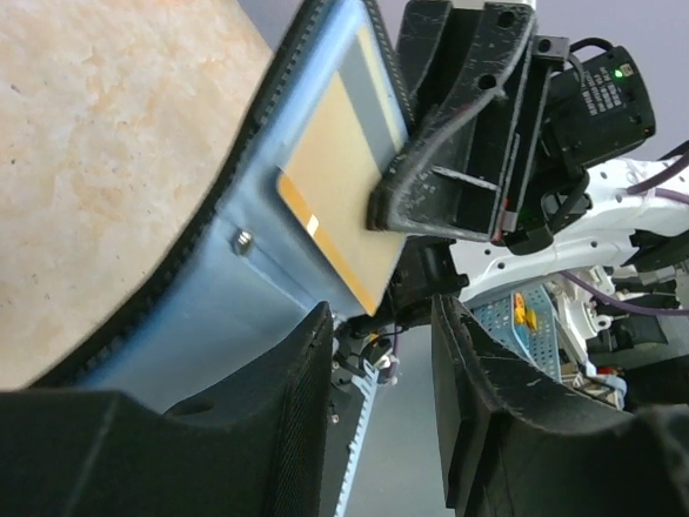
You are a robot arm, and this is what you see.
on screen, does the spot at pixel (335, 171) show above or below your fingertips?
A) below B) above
B)
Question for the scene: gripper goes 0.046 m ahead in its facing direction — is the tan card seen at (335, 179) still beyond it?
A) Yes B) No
B)
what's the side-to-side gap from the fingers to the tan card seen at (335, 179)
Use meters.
0.014 m to the left
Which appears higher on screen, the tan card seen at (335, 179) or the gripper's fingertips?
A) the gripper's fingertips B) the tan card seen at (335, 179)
B)
